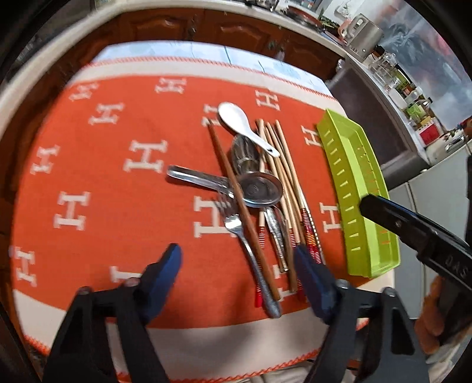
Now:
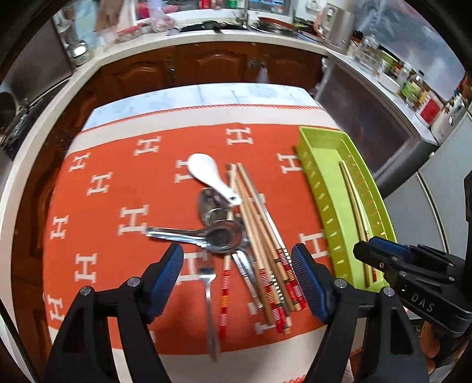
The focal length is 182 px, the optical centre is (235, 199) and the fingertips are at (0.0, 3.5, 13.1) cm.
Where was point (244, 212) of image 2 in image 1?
[274, 168]
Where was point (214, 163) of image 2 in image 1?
[245, 116]
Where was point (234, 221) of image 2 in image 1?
[270, 175]
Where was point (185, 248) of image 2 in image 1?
[210, 195]
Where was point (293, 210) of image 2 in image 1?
[314, 179]
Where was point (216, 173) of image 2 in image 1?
[248, 125]
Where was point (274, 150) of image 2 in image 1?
[298, 122]
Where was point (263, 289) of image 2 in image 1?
[291, 250]
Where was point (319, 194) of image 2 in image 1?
[337, 170]
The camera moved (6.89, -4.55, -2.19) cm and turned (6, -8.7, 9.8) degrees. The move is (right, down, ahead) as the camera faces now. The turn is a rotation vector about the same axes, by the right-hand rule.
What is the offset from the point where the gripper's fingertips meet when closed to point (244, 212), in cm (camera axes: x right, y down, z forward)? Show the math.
Same point in image 1: (274, 168)
Lens distortion: small
Without the rotation = (274, 168) rotated by (-6, 8.7, -9.8) degrees = (299, 178)
Parallax in x = 299 - 244 = 55 px
Pixels from centre = 299 - 235 = 64 px
Depth = (focal length * move right - pixels from centre * move ahead) / parallax = (182 * 6.89 - 64 * (-2.19)) / 55 = (1253.98 - (-140.16)) / 55 = 1394.14 / 55 = 25.3 cm
Right of the camera = (x - centre x) * depth / focal length = (244 - 235) * 25.3 / 182 = 1.3 cm
Down from the camera = (y - centre y) * depth / focal length = (212 - 199) * 25.3 / 182 = 1.8 cm
From the fingertips = (right, down, depth) - fingertips = (1.3, 1.8, 25.3) - (0.0, 3.5, 13.1) = (1.3, -1.7, 12.2) cm
Between the fingers? no
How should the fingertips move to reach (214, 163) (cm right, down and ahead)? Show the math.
Same point in image 1: (245, 116)
Lens distortion: small
Without the rotation = (245, 116) rotated by (-6, 8.7, -9.8) degrees = (260, 134)
Parallax in x = 260 - 214 = 46 px
Pixels from centre = 260 - 235 = 25 px
Depth = (focal length * move right - pixels from centre * move ahead) / parallax = (182 * 6.89 - 25 * (-2.19)) / 46 = (1253.98 - (-54.75)) / 46 = 1308.73 / 46 = 28.5 cm
Right of the camera: about -3.3 cm
Down from the camera: about -5.8 cm
From the fingertips = (right, down, depth) - fingertips = (-3.3, -5.8, 28.5) - (0.0, 3.5, 13.1) = (-3.3, -9.3, 15.4) cm
Between the fingers? no
